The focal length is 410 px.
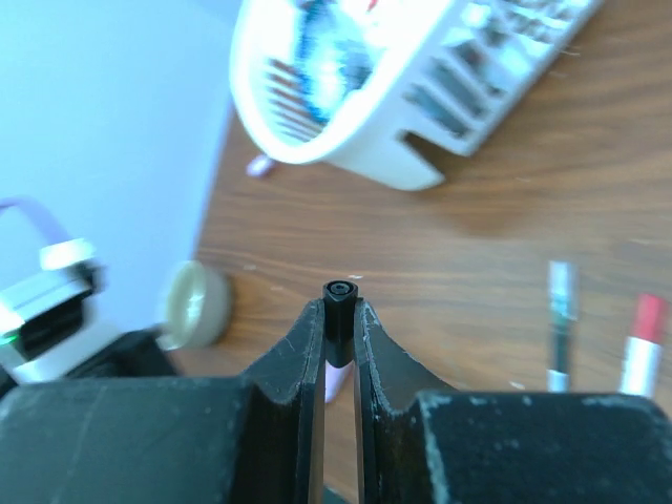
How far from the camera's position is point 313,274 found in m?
0.54

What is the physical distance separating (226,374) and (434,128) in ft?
1.57

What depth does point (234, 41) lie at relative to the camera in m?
0.86

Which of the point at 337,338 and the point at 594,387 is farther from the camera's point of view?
the point at 594,387

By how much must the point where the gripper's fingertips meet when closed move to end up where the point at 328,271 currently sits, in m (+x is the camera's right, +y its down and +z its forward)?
(-0.019, -0.002, 0.368)

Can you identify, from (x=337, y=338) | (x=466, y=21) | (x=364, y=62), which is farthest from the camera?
(x=364, y=62)

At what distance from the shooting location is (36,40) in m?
0.64

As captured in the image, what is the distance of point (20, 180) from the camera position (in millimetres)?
645

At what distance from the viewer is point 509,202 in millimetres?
366

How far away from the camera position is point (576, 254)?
317mm

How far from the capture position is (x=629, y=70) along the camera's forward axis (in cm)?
32.0

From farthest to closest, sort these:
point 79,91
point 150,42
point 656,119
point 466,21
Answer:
1. point 150,42
2. point 79,91
3. point 656,119
4. point 466,21

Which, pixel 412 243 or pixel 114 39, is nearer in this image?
pixel 412 243

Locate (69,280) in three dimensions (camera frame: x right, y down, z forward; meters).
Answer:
(-0.161, 0.013, 0.240)

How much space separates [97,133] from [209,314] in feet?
1.27

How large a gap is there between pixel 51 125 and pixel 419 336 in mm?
677

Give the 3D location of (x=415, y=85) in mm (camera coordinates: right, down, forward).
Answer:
(51, -124, 296)

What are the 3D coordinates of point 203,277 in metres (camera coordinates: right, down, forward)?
(-0.214, 0.029, 0.625)

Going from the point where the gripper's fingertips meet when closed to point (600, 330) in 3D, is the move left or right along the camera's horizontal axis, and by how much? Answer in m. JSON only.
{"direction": "right", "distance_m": 0.185}

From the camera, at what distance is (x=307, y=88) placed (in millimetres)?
464

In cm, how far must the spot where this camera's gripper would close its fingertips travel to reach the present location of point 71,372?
19.2

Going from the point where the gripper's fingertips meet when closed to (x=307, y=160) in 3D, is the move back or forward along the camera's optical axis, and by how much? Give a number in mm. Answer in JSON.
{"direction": "forward", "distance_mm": 171}

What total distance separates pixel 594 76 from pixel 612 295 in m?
0.18

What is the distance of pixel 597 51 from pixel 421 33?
181 mm

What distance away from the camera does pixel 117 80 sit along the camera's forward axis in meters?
0.72

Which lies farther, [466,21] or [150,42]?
[150,42]

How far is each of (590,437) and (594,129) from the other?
367 mm
